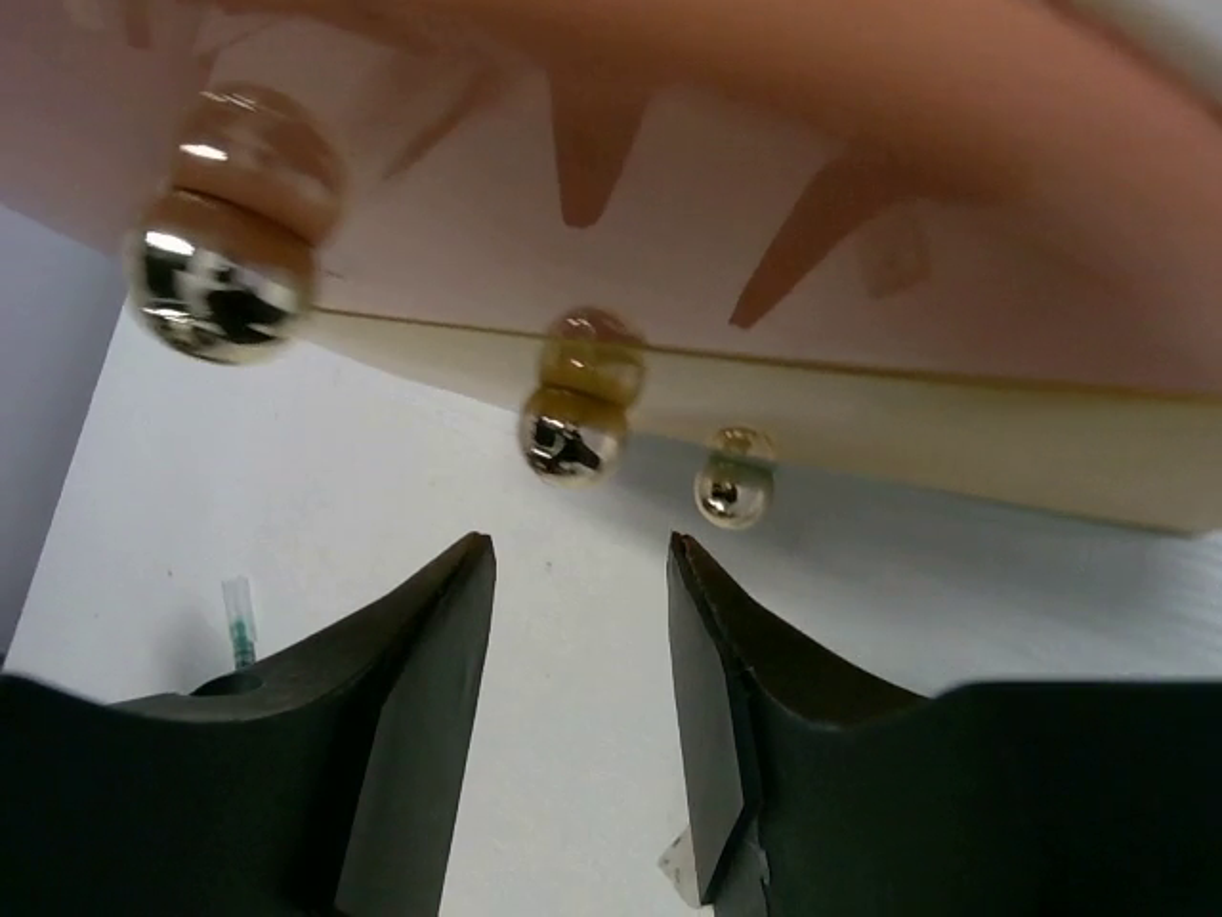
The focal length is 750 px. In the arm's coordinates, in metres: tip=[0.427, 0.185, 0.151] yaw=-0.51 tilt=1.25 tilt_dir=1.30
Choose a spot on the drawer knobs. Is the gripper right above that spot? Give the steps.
Drawer knobs: at (569, 436)
Spot straight below the gripper: (819, 608)
Gap right in the picture ≈ 0.004 m
Gap up in the picture ≈ 0.021 m
Picture right, in the arm's axes = (cos(yaw), sin(yaw)) = (cos(-0.51), sin(-0.51)) = (0.873, -0.488)
Picture up, in the arm's axes = (-sin(yaw), cos(yaw)) = (0.488, 0.873)
Move = gap right × picture right + gap up × picture up = 0.004 × (0.873, -0.488) + 0.021 × (0.488, 0.873) = (0.014, 0.016) m
Goal = tip + move = (0.427, 0.185) + (0.014, 0.016) = (0.441, 0.201) m
Length of the move = √(0.014² + 0.016²) = 0.021 m
Lined up (within 0.02 m)? 0.021 ≥ 0.02, so no
